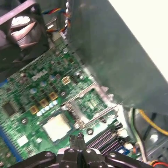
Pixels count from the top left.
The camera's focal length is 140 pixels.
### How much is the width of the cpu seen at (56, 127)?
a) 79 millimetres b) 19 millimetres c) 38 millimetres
c) 38 millimetres

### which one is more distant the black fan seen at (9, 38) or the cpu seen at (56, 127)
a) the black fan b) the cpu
b) the cpu

